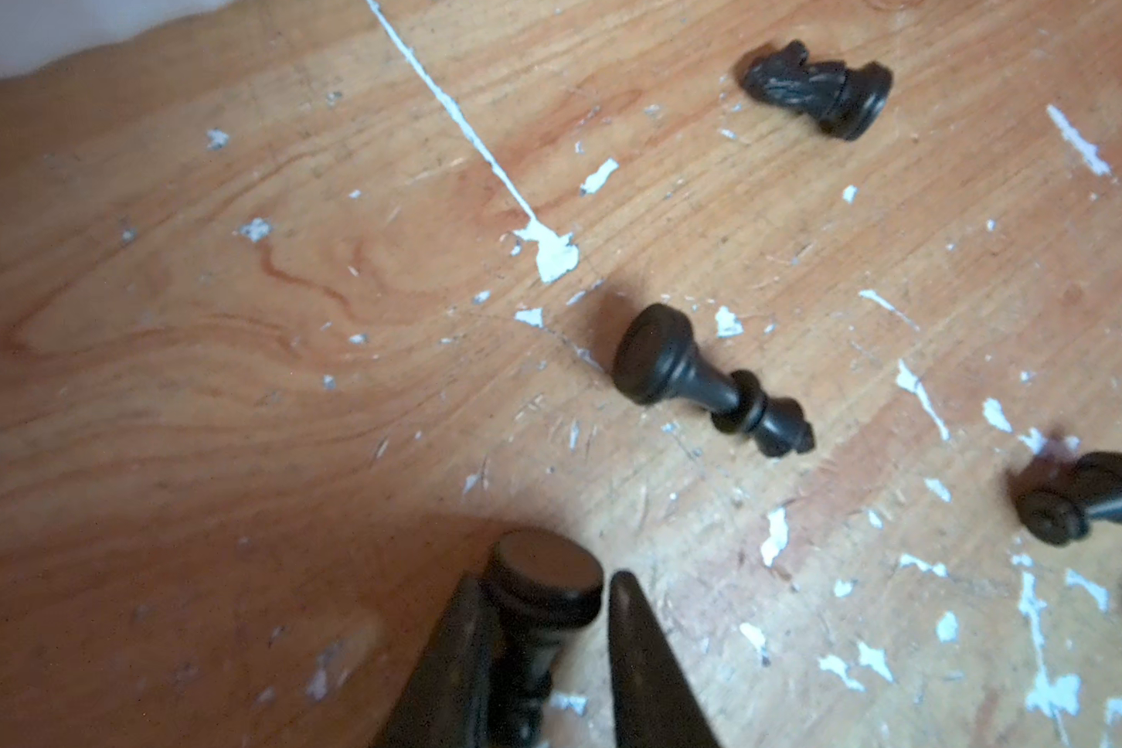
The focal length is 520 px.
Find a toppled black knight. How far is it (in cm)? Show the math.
Position in the image: (814, 86)
Opposite edges: (739, 67), (883, 108)
Size in the image = √((883 − 739)² + (108 − 67)²) = 150 px
True size ≈ 3.5 cm
Distance = focal length × true size ÷ size in the image = 520 × 3.5 ÷ 150 = 12.1 cm
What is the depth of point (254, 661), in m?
0.09
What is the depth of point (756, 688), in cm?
10.6
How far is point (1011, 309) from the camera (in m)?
0.14
